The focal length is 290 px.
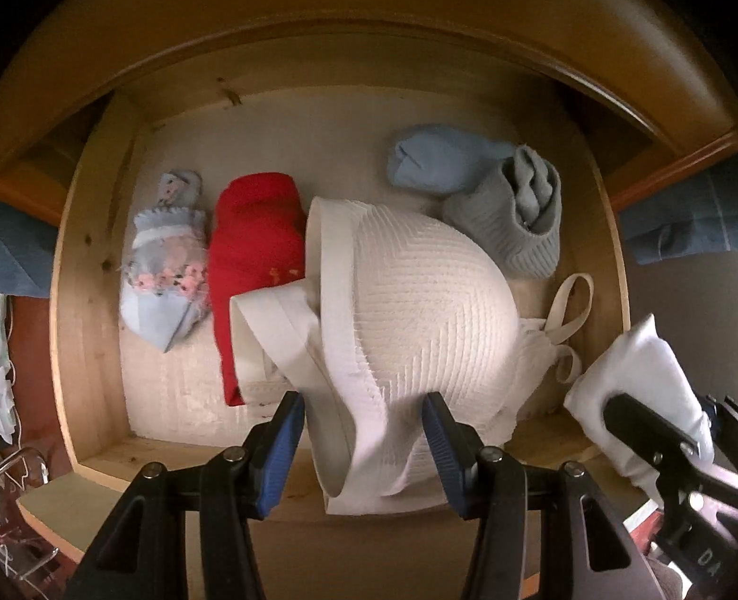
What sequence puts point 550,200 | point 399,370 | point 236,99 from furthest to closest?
point 236,99 → point 550,200 → point 399,370

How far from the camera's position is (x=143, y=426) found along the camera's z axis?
14.9 centimetres

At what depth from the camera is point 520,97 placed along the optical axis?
0.670 feet

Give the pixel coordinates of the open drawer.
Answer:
(88, 324)

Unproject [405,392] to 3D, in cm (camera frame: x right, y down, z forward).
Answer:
(1.3, 3.3, 10.0)

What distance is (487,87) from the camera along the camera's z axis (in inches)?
7.91

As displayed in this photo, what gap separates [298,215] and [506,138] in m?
0.20

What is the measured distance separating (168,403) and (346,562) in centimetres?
15.3

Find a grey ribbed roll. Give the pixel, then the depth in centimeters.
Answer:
[519, 225], 13.9 centimeters

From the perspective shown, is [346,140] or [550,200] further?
[346,140]

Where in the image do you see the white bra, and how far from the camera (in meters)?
[415,305], 0.102 meters

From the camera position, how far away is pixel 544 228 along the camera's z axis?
0.14 metres

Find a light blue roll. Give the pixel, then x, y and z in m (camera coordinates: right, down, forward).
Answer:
(434,163), at (0.042, -0.089, 0.171)

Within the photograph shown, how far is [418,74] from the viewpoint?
195 mm

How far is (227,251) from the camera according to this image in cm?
13.5

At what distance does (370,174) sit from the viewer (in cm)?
19.2

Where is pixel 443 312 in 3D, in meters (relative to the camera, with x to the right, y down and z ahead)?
(0.027, 0.004, 0.103)

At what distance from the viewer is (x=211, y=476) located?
2.26 inches

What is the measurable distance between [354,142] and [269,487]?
0.21 m

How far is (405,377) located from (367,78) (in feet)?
0.79

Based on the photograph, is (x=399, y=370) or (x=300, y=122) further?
(x=300, y=122)
